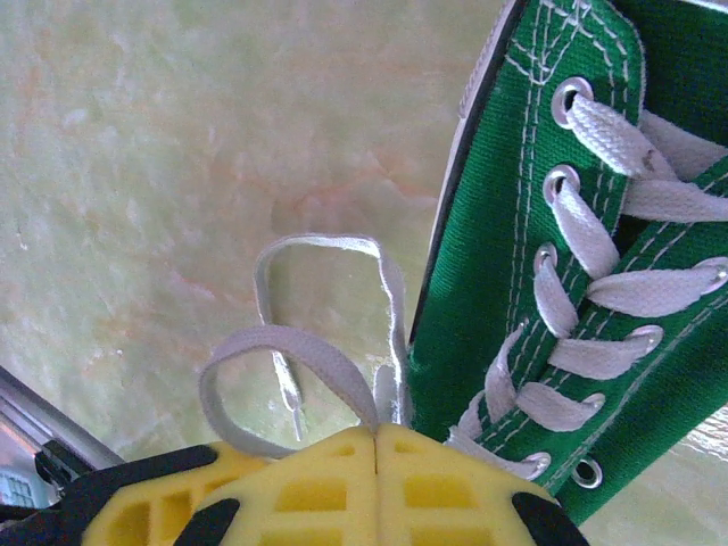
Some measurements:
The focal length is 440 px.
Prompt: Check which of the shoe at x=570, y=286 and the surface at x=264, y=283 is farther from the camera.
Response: The surface at x=264, y=283

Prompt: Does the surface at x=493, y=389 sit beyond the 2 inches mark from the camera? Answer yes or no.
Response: Yes

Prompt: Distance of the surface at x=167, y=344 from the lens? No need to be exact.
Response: 11 inches

